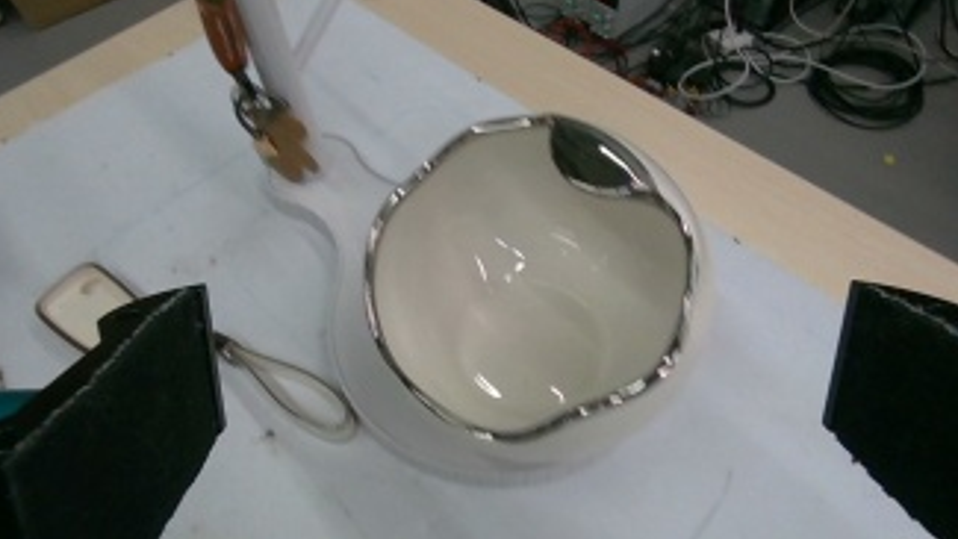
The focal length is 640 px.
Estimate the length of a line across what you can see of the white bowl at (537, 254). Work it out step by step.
Physical span ~ 12.3 cm
Opposite edges: (366, 291), (702, 298)
Span in pixels = sqrt((702 - 366)**2 + (298 - 291)**2) = 336 px
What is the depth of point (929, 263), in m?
0.352
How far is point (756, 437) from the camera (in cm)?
28.6
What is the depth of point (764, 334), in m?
0.314
